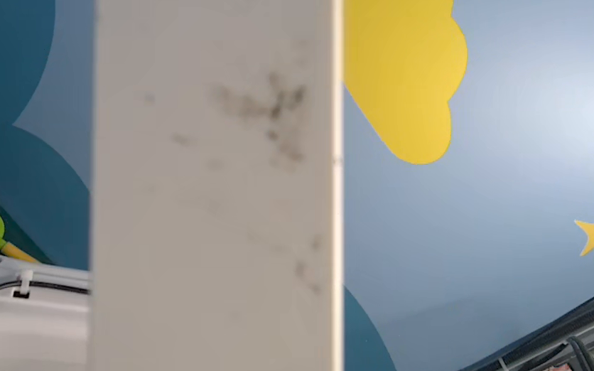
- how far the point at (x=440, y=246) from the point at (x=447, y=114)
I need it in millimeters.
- Estimated: 184mm.
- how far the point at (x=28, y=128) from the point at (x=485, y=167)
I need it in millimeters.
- Estimated: 646mm.
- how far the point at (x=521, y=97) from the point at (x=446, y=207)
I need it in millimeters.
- Estimated: 161mm.
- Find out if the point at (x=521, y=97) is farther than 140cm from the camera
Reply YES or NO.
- NO.
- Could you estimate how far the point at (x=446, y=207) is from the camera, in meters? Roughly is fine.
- 0.72m from the camera.
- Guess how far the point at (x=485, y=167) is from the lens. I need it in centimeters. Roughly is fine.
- Approximately 70cm.
